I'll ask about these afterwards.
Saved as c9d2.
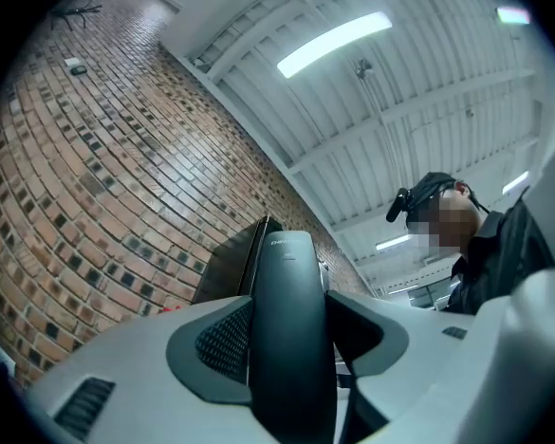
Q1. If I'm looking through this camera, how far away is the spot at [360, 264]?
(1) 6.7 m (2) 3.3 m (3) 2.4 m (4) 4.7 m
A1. 2

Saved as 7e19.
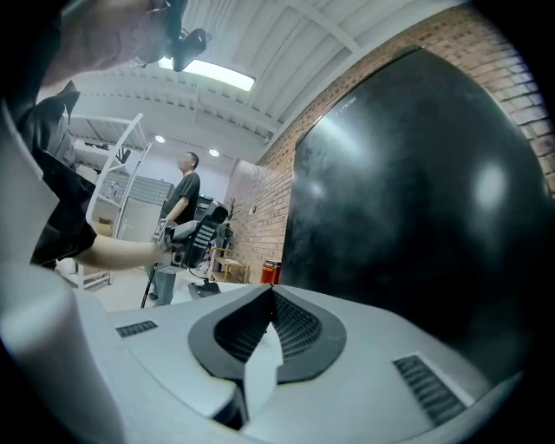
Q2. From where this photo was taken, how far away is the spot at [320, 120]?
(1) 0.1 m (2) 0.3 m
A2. 2

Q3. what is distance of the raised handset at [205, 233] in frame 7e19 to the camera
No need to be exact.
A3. 0.3 m

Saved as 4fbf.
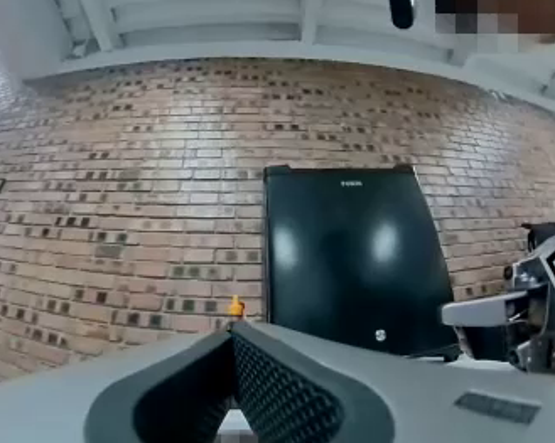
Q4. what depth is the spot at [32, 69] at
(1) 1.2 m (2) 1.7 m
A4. 1

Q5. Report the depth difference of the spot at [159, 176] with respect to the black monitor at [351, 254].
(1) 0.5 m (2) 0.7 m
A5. 1

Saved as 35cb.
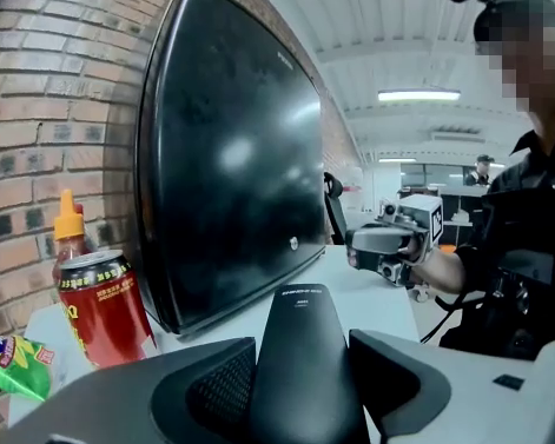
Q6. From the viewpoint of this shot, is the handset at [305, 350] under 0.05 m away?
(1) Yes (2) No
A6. 2

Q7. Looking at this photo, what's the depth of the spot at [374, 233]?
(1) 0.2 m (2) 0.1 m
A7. 1

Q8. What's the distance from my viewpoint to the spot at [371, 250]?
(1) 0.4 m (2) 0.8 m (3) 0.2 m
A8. 3

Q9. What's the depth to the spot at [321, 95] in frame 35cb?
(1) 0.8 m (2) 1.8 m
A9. 2

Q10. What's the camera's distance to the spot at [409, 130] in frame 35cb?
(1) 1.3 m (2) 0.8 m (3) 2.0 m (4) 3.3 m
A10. 4

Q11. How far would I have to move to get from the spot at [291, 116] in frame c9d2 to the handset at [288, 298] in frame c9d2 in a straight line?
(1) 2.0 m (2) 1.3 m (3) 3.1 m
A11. 1

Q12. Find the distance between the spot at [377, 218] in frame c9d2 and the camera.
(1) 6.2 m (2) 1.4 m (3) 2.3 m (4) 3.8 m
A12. 3

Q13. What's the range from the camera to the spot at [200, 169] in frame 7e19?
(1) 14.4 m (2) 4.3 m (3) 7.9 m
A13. 2

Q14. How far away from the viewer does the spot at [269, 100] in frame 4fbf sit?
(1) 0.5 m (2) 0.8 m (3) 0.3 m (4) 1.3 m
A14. 4

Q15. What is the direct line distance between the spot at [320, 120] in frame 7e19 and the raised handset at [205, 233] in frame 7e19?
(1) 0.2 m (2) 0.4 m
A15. 2

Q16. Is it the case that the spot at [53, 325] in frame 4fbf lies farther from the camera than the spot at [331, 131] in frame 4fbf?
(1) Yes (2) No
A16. 2

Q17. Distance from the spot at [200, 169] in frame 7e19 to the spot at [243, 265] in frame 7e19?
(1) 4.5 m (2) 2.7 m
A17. 1

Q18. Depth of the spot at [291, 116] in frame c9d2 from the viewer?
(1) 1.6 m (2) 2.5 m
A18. 1

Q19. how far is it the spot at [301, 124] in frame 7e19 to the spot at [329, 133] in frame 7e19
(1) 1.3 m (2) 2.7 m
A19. 1

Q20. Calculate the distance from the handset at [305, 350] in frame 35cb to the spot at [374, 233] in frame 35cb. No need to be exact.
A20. 0.2 m

